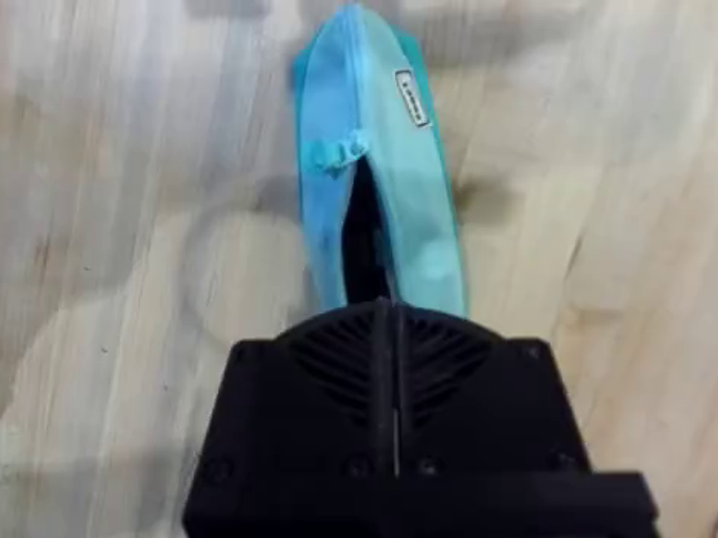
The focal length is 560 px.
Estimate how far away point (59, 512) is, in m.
0.401
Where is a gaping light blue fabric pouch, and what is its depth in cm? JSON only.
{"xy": [366, 117], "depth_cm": 26.7}
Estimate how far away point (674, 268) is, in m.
0.385
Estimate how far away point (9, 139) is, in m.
0.345
